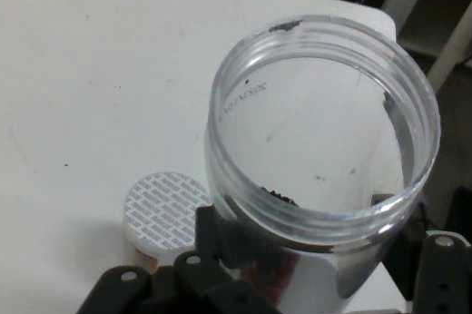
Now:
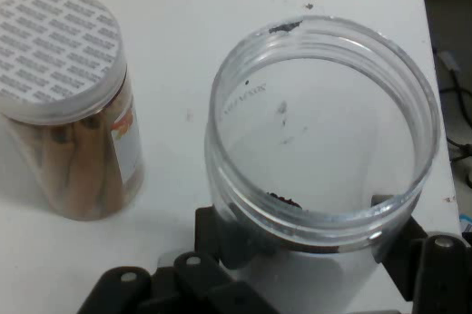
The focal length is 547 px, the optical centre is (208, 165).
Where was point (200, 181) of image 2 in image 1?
hidden
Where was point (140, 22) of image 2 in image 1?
[199, 167]
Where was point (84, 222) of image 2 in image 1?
hidden
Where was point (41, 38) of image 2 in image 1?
[166, 205]
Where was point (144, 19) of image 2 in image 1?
[202, 166]
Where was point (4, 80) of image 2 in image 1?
[144, 230]
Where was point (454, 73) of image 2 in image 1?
[423, 206]
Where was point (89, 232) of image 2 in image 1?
out of view
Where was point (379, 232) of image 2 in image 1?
moved
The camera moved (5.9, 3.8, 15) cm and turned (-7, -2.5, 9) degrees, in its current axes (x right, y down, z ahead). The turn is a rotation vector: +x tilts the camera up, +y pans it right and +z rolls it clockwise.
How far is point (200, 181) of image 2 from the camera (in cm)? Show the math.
Same point in image 1: hidden, so can't triangulate
Estimated depth ≈ 33.3 cm
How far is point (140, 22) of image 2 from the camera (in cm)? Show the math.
Same point in image 1: (199, 167)
Lens distortion: small
Without the rotation = (199, 167) rotated by (7, 2.5, -9) degrees = (218, 100)
Disparity in x = 218 - 140 = 78 px
Pixels from centre = 218 - 208 = 10 px
Depth = (focal length * move right - pixels from centre * move ahead) / disparity = (547 * 5.9 - 10 * 15) / 78 = (3227.3 - 150) / 78 = 3077.3 / 78 = 39.5 cm
